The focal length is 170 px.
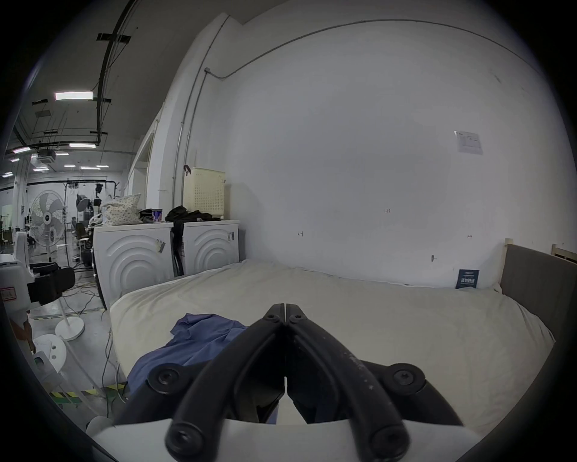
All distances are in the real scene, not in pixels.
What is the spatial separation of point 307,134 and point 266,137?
1.493ft

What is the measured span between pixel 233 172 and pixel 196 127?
982 mm

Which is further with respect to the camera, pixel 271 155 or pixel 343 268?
pixel 271 155

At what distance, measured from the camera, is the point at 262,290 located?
2.775 feet

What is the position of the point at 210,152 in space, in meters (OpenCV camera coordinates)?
(-1.080, -1.093, 2.023)

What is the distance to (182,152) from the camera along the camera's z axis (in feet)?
5.694

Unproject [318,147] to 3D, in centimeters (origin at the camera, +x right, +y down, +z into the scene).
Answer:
(23.2, -65.0, 121.1)

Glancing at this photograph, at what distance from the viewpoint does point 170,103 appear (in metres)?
1.622

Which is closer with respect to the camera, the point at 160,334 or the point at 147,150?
the point at 160,334

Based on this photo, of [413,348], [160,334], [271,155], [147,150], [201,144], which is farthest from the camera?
[147,150]

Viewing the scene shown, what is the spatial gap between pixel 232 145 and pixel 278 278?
1600 mm

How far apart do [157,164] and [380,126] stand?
2425 millimetres

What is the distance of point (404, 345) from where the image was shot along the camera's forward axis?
0.379m

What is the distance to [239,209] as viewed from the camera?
172.3 centimetres

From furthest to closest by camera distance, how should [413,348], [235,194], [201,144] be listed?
[201,144]
[235,194]
[413,348]

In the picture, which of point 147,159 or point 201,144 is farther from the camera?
point 147,159

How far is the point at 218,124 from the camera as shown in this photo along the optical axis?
191.8 cm

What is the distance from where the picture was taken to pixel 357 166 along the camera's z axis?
3.507ft

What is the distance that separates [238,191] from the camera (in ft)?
5.652

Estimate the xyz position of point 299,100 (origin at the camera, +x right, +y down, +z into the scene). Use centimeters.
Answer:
(9.7, -119.5, 125.4)

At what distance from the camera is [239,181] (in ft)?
5.603

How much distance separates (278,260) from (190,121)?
213.6 centimetres

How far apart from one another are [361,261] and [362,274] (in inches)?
3.68
